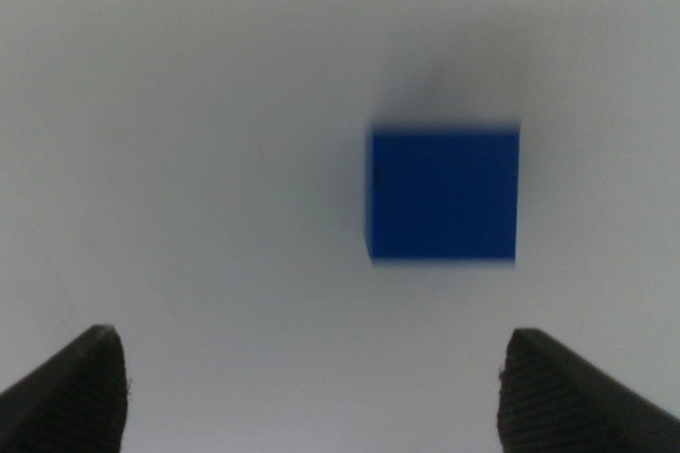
Input: Before the grasp: does the blue cube fit within a 20 mm grip aperture?
Output: No
Input: I'd like the distance from the camera to the blue cube.
Output: About 213 mm
